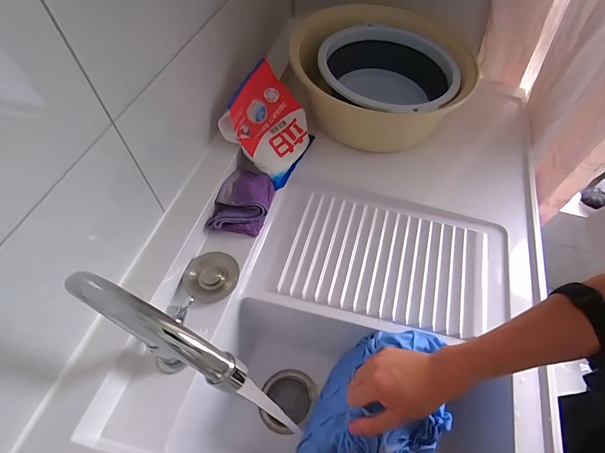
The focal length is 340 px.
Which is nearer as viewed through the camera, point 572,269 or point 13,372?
point 13,372

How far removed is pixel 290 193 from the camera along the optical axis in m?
0.665

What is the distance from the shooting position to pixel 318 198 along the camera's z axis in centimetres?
66.9

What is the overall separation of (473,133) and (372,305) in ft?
2.085

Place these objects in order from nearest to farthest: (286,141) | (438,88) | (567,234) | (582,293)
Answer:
(582,293) → (286,141) → (438,88) → (567,234)

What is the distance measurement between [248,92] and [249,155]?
12.2 centimetres

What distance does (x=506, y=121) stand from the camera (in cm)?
86.2

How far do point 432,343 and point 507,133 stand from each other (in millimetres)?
705

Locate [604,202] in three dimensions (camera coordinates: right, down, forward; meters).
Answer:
(0.977, -0.077, 1.017)

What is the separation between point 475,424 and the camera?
0.627 metres

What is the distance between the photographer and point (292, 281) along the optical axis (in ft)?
1.916

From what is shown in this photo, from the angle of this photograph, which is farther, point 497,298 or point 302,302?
point 497,298

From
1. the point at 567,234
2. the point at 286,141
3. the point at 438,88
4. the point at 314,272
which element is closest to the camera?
the point at 314,272

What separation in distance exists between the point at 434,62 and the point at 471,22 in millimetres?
238

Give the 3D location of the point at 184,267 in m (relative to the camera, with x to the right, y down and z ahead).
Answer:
(-0.187, 0.066, 0.572)

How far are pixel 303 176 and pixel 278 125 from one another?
109mm

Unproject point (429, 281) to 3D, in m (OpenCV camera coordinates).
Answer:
(0.235, 0.102, 0.608)

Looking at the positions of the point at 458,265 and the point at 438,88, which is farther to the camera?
the point at 438,88

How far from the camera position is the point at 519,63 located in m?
0.777

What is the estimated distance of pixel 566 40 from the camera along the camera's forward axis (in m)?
0.595

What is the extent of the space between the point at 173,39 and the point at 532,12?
1106 mm

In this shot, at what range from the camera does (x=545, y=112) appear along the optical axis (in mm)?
686

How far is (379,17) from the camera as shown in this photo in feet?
2.476
